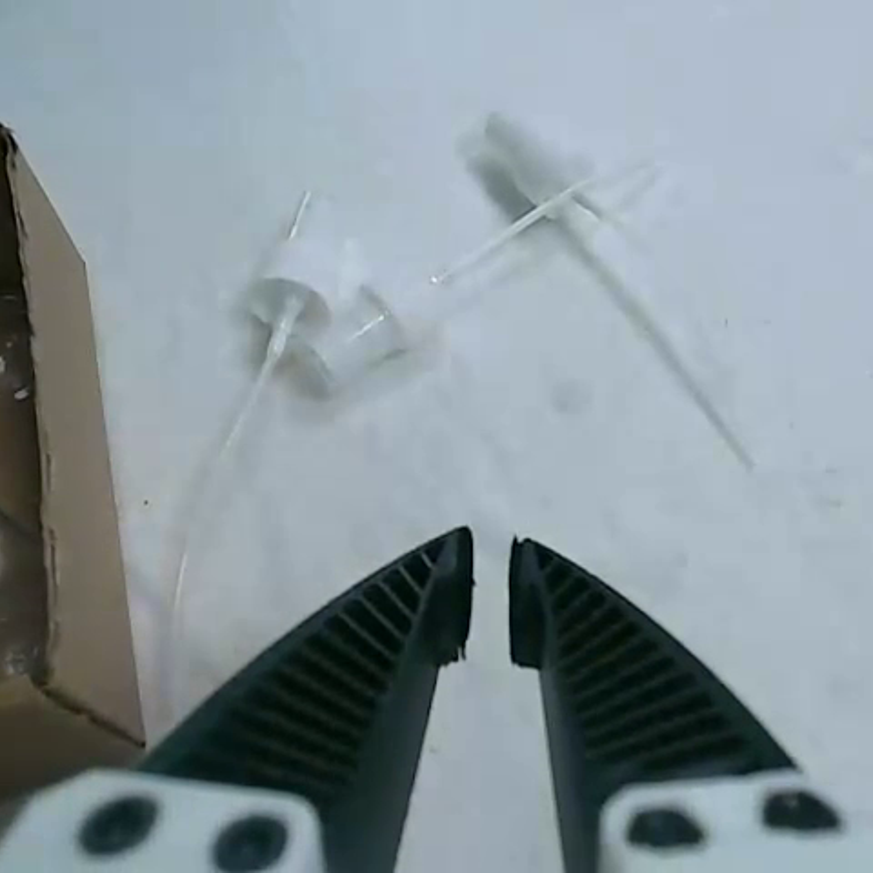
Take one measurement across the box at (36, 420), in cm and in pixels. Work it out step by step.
Physical size ≈ 15.7 cm
Edges: (36, 180), (36, 786)
Size in pixels = 786 − 180 = 606 px
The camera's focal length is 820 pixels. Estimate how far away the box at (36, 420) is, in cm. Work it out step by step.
Distance from the camera = focal length × physical size / size in pixels = 820 × 15.7 / 606 = 21.2 cm
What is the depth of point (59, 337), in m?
0.211
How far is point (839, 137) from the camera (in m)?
0.307
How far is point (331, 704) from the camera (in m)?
0.094
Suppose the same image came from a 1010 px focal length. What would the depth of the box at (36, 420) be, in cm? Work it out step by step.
Distance from the camera = focal length × physical size / size in pixels = 1010 × 15.7 / 606 = 26.2 cm
